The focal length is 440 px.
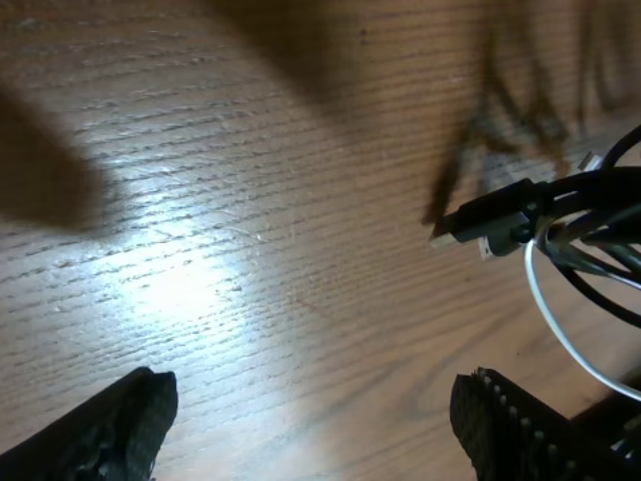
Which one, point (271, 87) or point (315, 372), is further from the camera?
point (315, 372)

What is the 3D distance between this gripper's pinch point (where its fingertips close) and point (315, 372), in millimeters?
88

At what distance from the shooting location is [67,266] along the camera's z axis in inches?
4.38

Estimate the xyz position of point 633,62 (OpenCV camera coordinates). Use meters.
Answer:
(0.126, -0.072, 0.174)

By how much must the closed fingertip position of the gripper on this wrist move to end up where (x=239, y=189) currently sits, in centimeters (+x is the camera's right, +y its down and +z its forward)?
(-2.1, -4.8, 2.7)

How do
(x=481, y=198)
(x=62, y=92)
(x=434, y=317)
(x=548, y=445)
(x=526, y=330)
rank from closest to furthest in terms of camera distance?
(x=548, y=445) < (x=62, y=92) < (x=481, y=198) < (x=434, y=317) < (x=526, y=330)

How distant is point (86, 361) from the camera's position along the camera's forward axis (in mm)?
128

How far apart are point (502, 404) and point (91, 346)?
0.364 ft

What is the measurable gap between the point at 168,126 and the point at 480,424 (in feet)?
0.323

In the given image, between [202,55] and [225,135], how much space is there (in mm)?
20

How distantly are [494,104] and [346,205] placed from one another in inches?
2.50

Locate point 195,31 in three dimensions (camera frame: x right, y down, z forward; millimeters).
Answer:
(-28, -47, 98)

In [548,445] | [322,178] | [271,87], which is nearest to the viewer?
[548,445]

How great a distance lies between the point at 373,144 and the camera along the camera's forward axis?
13.6cm

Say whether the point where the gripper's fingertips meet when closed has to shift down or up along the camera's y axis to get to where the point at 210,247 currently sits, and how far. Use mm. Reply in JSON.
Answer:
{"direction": "up", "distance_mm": 32}

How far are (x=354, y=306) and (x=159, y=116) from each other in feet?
0.334

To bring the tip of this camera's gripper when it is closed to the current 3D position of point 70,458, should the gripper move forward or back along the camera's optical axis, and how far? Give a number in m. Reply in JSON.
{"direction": "back", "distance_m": 0.031}

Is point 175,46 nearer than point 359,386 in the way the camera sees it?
Yes

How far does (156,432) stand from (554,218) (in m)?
0.137

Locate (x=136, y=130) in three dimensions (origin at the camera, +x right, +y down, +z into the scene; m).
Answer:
(-0.044, -0.026, 0.103)

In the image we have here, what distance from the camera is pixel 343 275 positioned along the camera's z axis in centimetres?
15.9

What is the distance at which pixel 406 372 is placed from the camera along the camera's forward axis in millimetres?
213

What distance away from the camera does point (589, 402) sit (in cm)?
38.2

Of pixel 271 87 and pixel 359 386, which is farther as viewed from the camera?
pixel 359 386

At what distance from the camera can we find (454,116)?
145 millimetres

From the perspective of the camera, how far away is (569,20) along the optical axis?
5.79 inches

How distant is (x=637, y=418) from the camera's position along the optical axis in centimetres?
38.9
